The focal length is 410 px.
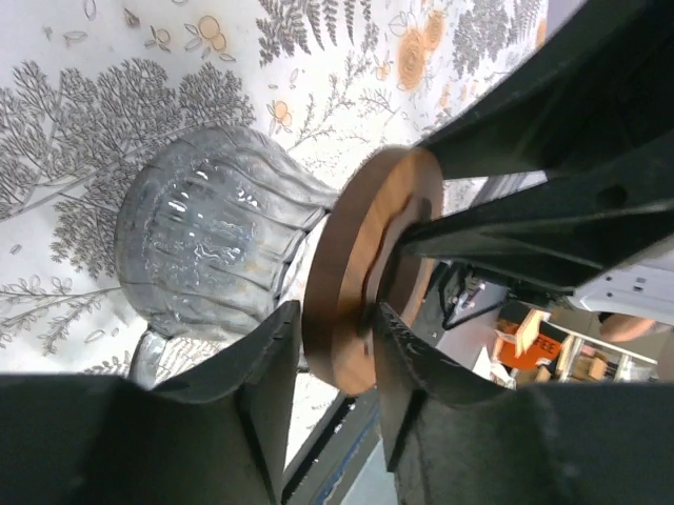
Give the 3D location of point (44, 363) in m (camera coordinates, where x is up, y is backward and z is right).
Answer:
(-0.046, -0.175, -0.127)

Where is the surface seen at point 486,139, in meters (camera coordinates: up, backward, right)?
(0.049, -0.171, 0.061)

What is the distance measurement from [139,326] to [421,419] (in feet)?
0.572

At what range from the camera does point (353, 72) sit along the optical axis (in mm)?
282

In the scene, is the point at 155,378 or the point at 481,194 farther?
the point at 481,194

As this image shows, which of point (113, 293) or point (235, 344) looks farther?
point (113, 293)

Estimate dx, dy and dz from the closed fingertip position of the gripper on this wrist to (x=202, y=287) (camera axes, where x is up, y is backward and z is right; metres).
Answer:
(0.007, -0.011, -0.051)

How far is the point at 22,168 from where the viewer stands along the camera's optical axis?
0.150 meters

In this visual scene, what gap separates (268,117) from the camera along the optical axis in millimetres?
234

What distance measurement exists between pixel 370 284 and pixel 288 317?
3.1 cm

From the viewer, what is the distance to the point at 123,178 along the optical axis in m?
0.179

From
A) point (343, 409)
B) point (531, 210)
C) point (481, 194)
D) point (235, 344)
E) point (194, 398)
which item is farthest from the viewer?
point (481, 194)

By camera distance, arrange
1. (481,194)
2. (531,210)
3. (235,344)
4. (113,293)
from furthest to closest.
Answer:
(481,194)
(113,293)
(531,210)
(235,344)

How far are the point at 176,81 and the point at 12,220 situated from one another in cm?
8.9

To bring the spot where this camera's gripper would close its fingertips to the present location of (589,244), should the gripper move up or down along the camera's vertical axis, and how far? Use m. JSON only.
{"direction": "up", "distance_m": 0.024}

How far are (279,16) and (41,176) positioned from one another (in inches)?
5.68

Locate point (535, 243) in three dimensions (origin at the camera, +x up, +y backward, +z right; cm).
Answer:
(0.5, -15.5, 7.5)

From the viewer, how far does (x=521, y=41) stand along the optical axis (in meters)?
0.528

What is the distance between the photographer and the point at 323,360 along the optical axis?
0.433ft

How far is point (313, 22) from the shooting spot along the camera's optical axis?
9.47 inches

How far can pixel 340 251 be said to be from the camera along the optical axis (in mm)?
124

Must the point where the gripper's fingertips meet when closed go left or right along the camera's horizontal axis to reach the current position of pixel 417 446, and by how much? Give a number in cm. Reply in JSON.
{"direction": "right", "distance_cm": 1.8}

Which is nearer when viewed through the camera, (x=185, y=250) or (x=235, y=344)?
(x=235, y=344)

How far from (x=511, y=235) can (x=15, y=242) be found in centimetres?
18.8

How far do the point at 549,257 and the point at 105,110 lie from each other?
7.67 inches

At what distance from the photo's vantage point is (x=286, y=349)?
0.398 ft

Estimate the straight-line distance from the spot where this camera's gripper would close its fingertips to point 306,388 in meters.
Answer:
0.226
